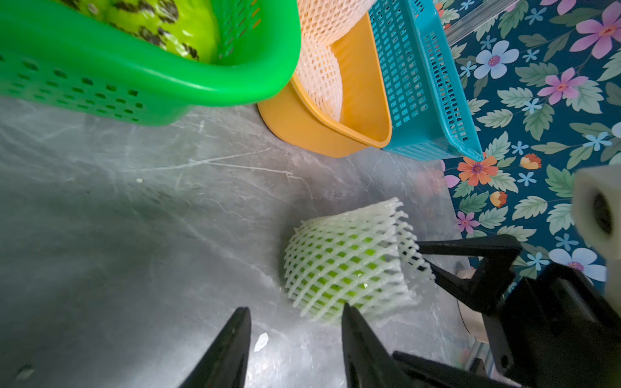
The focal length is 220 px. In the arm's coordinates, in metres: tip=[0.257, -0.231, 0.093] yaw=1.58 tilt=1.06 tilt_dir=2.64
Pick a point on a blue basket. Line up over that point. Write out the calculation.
Blue basket: at (434, 131)
Where the gripper would land: (225, 309)
Gap right in the image ≈ 0.225 m
Gap up in the image ≈ 0.196 m
Image right, in the arm's axes = (cos(yaw), sin(yaw)) = (cos(1.58), sin(1.58)) = (-0.009, 1.000)
Image up, in the arm's axes = (-sin(yaw), cos(yaw)) = (-1.000, -0.009)
Move = gap right * image right + gap up * image up = 0.225 * (-0.009, 1.000) + 0.196 * (-1.000, -0.009) = (-0.198, 0.223) m
Target = tip + move = (0.257, -0.231) + (-0.198, 0.223) = (0.059, -0.008) m
Length of the move = sqrt((-0.198)^2 + 0.223^2) = 0.298 m
Lined up before the move (within 0.02 m)? 0.298 >= 0.02, so no
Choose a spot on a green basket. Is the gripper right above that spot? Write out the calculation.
Green basket: at (72, 63)
Where the gripper would land: (225, 309)
Gap right in the image ≈ -0.090 m
Gap up in the image ≈ 0.065 m
Image right, in the arm's axes = (cos(yaw), sin(yaw)) = (cos(1.58), sin(1.58)) = (-0.009, 1.000)
Image up, in the arm's axes = (-sin(yaw), cos(yaw)) = (-1.000, -0.009)
Move = gap right * image right + gap up * image up = -0.090 * (-0.009, 1.000) + 0.065 * (-1.000, -0.009) = (-0.064, -0.091) m
Target = tip + move = (0.257, -0.231) + (-0.064, -0.091) = (0.193, -0.322) m
Length of the move = sqrt((-0.064)^2 + (-0.091)^2) = 0.111 m
Lined up (within 0.02 m)? 0.111 >= 0.02, so no
